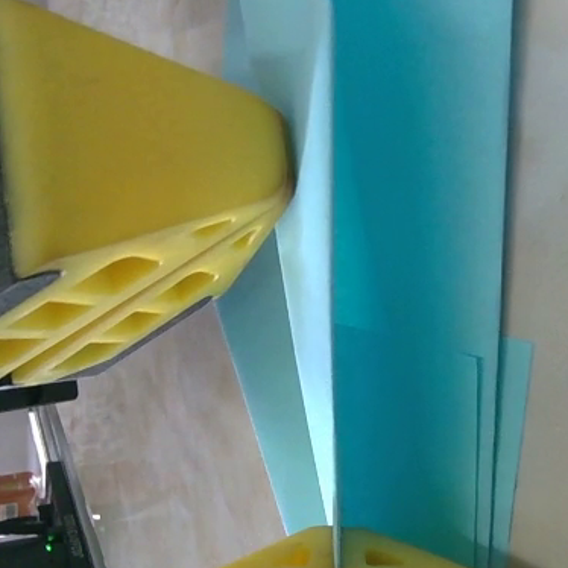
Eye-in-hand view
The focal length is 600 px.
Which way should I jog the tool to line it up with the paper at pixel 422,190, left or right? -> The paper at pixel 422,190? right.
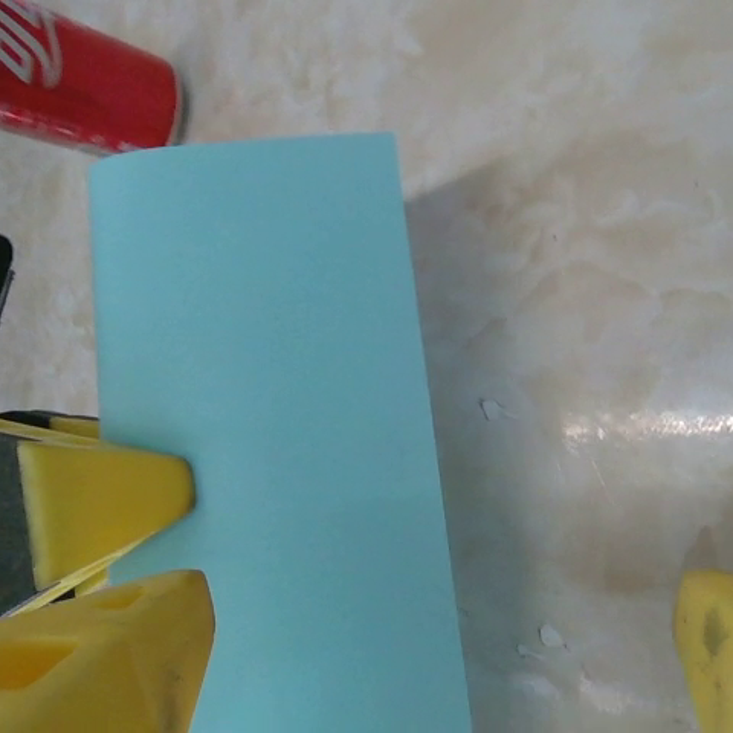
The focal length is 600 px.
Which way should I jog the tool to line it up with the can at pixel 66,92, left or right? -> The can at pixel 66,92? left.
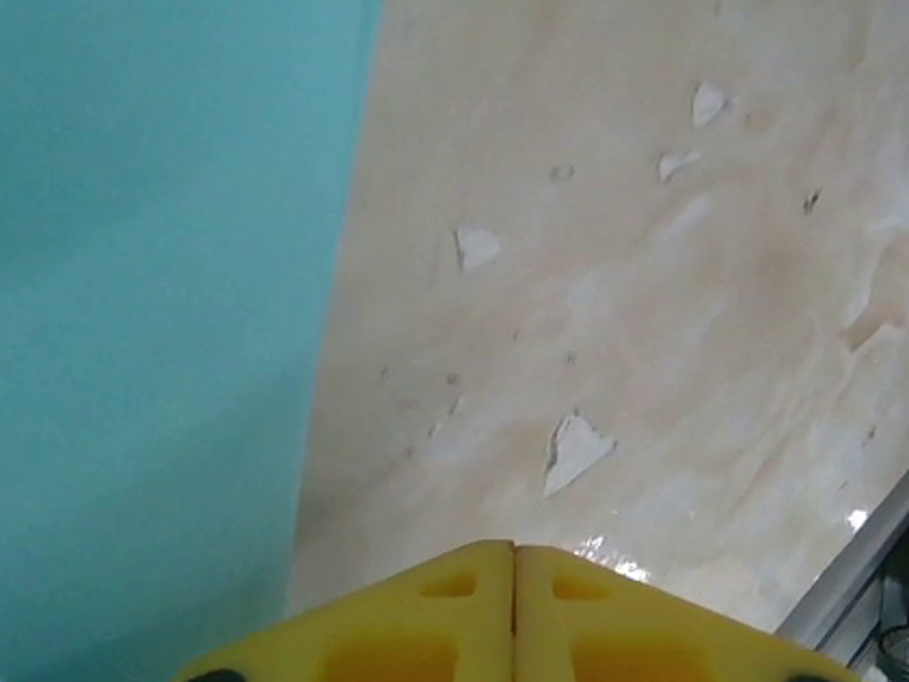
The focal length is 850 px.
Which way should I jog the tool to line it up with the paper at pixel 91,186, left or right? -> The paper at pixel 91,186? left.
